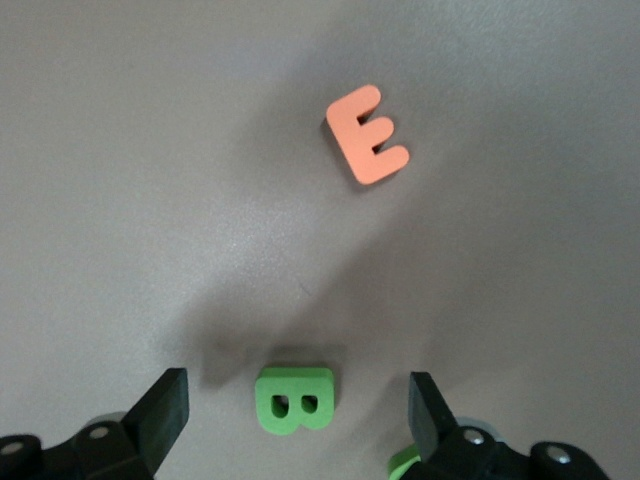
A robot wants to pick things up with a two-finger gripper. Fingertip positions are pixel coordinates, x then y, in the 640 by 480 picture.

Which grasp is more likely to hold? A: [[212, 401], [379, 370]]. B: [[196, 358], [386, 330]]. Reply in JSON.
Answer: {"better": "A", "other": "misses"}

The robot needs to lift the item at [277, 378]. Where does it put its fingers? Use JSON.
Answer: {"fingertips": [[232, 399], [361, 400]]}

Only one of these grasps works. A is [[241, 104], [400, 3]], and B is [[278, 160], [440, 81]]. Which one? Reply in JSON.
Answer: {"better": "B", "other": "misses"}

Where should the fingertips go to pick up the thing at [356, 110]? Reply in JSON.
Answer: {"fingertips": [[314, 166], [418, 108]]}

